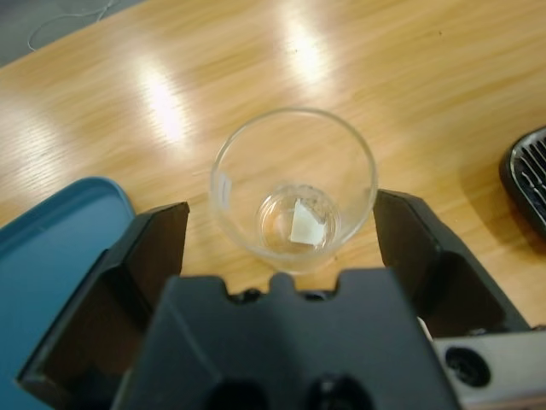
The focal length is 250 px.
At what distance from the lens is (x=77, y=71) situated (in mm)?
259

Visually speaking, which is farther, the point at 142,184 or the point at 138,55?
the point at 138,55

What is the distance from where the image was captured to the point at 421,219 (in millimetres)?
85

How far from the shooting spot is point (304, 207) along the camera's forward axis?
18.6 cm

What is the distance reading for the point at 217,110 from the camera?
0.728ft

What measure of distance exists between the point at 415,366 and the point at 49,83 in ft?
1.253

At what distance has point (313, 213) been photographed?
18.4 cm

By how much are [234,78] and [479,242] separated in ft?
0.765

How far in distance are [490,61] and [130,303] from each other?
0.299 metres

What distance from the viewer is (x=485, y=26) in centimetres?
21.5

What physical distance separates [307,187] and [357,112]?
0.250ft

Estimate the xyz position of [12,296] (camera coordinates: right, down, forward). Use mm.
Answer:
(-210, 59, 193)

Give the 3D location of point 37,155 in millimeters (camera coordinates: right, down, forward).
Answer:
(-227, -62, 233)

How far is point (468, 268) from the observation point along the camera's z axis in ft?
0.226

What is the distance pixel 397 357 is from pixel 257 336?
24 millimetres

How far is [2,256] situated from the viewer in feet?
0.669

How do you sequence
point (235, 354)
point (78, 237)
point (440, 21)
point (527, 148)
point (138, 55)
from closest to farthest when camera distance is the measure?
1. point (235, 354)
2. point (527, 148)
3. point (78, 237)
4. point (440, 21)
5. point (138, 55)

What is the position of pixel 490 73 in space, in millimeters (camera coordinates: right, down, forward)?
(172, -120, 201)

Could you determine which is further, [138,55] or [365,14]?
[138,55]

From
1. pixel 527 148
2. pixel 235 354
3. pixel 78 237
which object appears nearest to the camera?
pixel 235 354

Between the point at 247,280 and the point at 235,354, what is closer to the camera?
the point at 235,354

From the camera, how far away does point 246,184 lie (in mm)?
196

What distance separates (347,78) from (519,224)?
16.7cm
